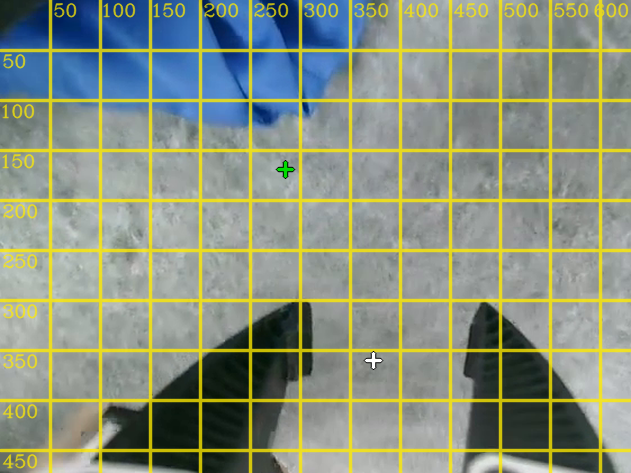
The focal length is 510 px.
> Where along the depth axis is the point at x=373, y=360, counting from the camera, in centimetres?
21.6 cm
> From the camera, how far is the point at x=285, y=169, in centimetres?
18.6 cm
